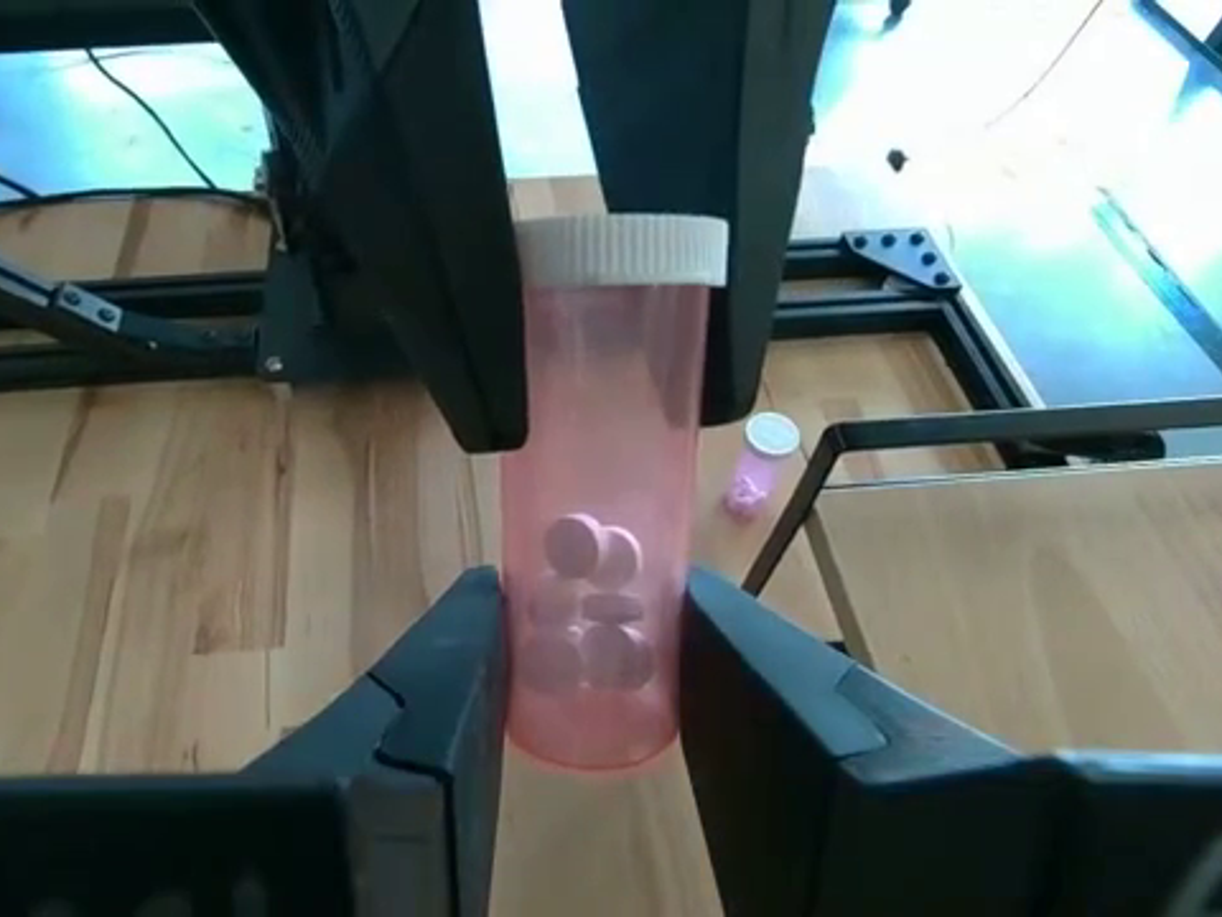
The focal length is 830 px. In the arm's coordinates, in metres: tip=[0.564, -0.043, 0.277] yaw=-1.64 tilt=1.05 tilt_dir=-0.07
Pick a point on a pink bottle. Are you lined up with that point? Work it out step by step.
Pink bottle: at (594, 574)
Spot straight below the gripper: (593, 597)
Offset right in the picture ≈ -0.002 m
Offset up in the picture ≈ -0.006 m, after correcting for the viewing angle (in raw pixels, the point is above the landing spot)
Picture right, in the arm's axes = (cos(yaw), sin(yaw)) = (cos(-1.64), sin(-1.64)) = (-0.069, -0.998)
Picture up, in the arm's axes = (-sin(yaw), cos(yaw)) = (0.998, -0.069)
Move = offset right × picture right + offset up × picture up = -0.002 × (-0.069, -0.998) + (-0.006) × (0.998, -0.069) = (-0.006, 0.002) m
New position = tip + move = (0.564, -0.043) + (-0.006, 0.002) = (0.558, -0.041) m
Length of the move = √((-0.006)² + 0.002²) = 0.006 m
Lined up (within 0.02 m)? 0.006 < 0.02, so yes
